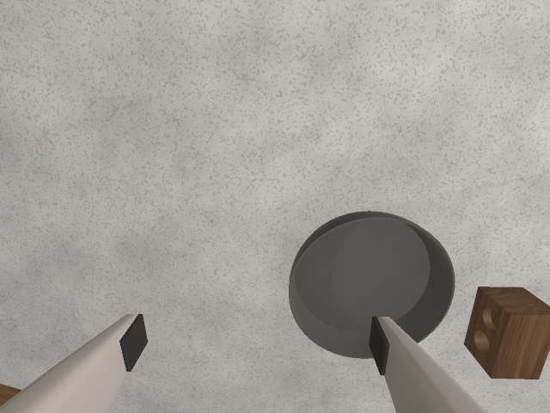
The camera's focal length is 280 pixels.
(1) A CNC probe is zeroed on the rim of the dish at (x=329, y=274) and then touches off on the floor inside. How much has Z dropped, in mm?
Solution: 27
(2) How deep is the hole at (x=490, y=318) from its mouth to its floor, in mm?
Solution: 7
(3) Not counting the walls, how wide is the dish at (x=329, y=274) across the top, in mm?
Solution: 126
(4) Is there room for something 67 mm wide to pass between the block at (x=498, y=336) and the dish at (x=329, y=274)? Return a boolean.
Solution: False
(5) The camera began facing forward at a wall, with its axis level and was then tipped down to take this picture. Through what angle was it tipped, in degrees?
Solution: 72
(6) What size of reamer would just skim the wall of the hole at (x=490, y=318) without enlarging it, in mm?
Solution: 18
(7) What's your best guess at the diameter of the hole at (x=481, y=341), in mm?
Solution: 18
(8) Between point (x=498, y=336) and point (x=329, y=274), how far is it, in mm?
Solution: 141
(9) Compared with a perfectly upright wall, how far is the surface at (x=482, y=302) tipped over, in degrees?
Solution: 1
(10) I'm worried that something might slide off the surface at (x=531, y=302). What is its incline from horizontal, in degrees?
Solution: 90
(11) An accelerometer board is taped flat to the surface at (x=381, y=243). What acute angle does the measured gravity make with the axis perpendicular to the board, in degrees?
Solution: 0
